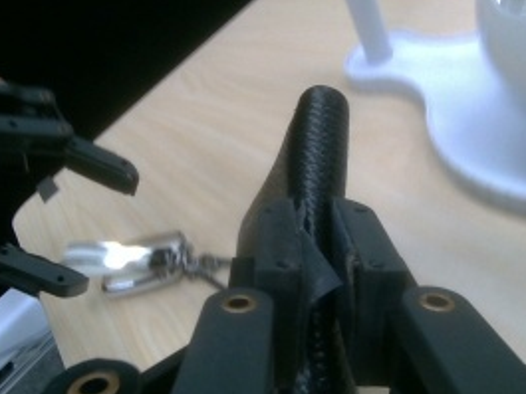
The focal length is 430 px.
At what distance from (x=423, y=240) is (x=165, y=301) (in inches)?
6.89

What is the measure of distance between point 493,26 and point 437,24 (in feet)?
0.552

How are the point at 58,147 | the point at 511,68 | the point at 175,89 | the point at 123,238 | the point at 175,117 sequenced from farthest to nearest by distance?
the point at 175,89
the point at 175,117
the point at 123,238
the point at 58,147
the point at 511,68

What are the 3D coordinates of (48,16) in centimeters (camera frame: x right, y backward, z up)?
(-39.6, -80.4, 33.4)

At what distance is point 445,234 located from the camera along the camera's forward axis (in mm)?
231

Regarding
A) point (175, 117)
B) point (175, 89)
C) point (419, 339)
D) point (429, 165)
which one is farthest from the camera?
point (175, 89)

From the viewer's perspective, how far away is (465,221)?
9.06 inches

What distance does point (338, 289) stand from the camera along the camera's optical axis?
8.9 cm

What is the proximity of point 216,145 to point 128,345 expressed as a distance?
0.183m

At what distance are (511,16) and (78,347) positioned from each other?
33.0cm

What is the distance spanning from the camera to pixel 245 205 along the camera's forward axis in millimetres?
322

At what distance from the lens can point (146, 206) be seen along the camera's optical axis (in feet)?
1.250

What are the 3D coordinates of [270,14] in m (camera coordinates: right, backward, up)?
(0.009, -0.504, 0.213)

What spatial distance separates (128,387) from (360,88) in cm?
32.1

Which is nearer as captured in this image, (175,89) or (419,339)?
(419,339)

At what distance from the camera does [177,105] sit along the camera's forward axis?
0.472 m

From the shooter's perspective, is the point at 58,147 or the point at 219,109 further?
the point at 219,109

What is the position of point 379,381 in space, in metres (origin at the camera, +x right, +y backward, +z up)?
(0.022, -0.079, -0.034)

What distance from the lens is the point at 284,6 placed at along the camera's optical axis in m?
0.498

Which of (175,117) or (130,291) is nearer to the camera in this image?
(130,291)

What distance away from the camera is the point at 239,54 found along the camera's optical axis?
481 mm

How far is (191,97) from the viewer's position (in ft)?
1.541

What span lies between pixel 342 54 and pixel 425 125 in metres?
0.132
